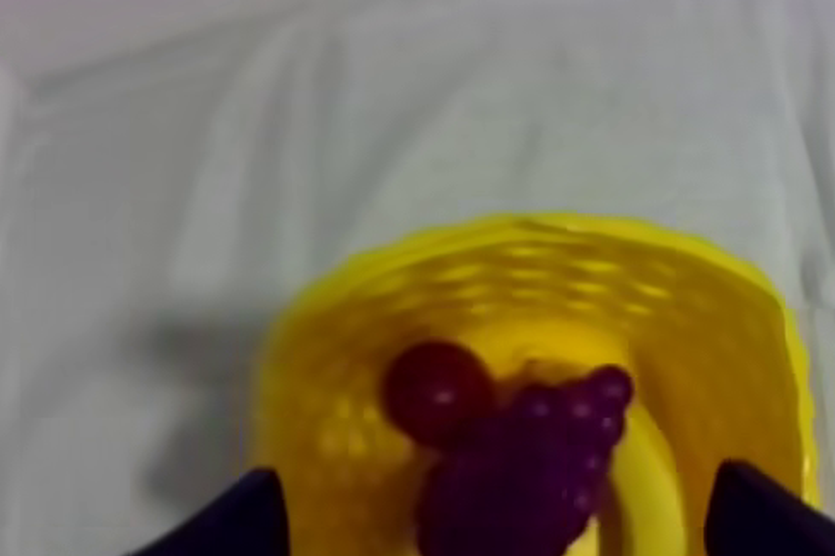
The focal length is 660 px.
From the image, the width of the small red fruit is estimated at 5 centimetres.
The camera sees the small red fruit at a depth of 29 centimetres.
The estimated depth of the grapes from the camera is 26 centimetres.
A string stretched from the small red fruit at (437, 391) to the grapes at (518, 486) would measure 6 centimetres.
